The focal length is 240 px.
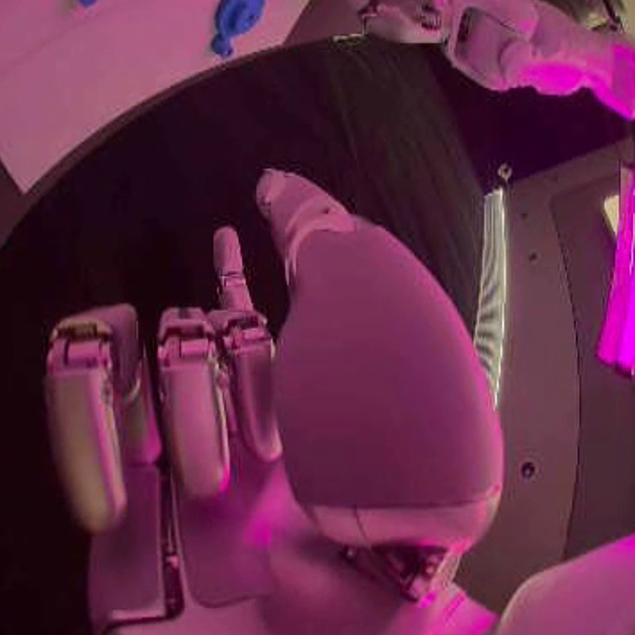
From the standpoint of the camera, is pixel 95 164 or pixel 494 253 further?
pixel 494 253

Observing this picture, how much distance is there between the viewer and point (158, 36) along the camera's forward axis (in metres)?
0.116

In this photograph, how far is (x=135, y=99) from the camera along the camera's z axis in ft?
0.503

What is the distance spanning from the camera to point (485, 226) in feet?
6.452

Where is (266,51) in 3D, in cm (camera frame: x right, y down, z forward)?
(-7.1, -32.4, 27.1)

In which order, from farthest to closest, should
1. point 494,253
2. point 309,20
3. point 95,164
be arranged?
1. point 494,253
2. point 309,20
3. point 95,164

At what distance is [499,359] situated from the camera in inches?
50.56

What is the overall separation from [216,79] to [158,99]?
10.0 centimetres

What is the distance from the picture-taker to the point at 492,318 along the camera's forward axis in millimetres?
1456

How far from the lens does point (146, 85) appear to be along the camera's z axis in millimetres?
151

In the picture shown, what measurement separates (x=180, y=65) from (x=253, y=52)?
0.454 feet

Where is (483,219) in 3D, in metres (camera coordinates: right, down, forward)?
(1.682, -0.731, 2.036)

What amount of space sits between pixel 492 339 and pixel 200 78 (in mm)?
1783

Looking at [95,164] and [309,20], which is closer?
[95,164]

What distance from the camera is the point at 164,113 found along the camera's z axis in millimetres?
203

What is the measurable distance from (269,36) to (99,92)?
0.248 m

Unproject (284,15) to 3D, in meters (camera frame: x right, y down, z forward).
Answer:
(-0.036, -0.323, 0.218)

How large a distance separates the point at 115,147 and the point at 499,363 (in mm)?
1777

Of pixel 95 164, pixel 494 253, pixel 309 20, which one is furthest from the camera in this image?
pixel 494 253

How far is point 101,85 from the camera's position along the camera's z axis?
0.105 metres

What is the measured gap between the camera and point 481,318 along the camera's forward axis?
150.3 centimetres

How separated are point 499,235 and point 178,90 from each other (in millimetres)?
2468
